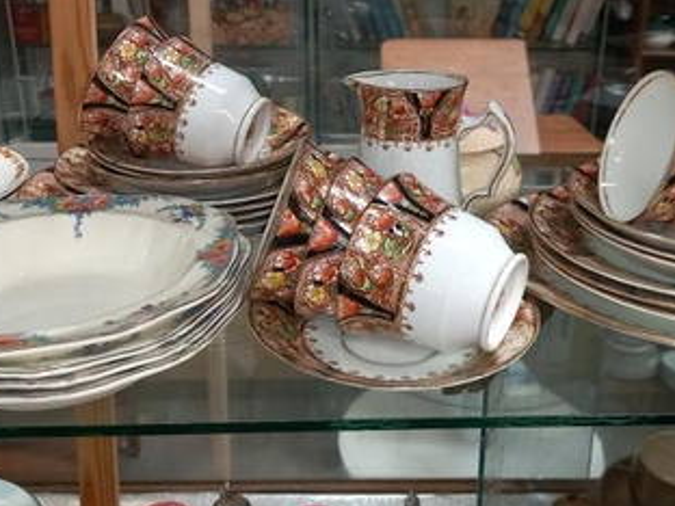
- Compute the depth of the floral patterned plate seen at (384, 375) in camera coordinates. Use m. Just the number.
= 0.576
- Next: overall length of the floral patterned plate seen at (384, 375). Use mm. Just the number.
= 127
